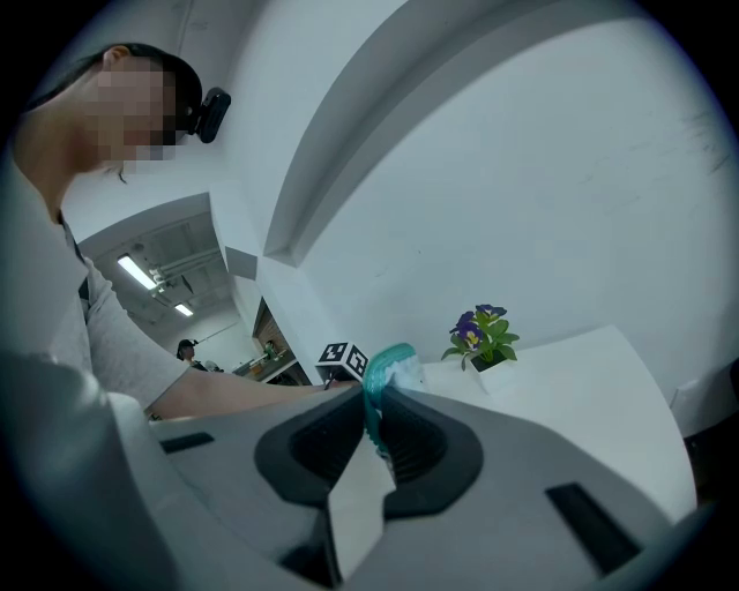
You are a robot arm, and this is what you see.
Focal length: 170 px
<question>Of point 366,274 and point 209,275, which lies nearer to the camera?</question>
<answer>Point 366,274.</answer>
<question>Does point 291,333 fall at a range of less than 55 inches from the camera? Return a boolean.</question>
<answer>True</answer>
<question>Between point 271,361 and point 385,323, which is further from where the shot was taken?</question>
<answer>Point 271,361.</answer>
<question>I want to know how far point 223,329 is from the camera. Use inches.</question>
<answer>Approx. 162.0 inches.</answer>
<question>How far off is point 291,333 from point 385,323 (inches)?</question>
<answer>Approx. 25.2 inches.</answer>
